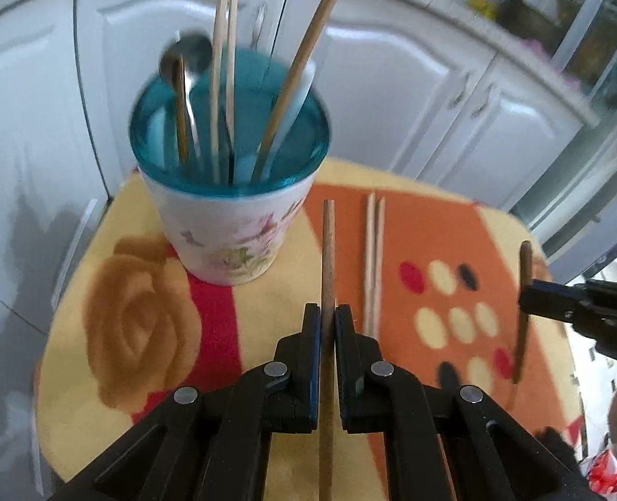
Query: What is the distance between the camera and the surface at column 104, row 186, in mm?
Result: 701 mm
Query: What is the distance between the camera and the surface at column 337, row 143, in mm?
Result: 651 mm
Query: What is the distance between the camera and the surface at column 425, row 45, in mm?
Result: 430 mm
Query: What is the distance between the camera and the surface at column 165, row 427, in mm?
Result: 57 mm
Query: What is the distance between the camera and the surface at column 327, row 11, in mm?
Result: 127 mm
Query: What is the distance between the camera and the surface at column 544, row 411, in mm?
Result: 208 mm
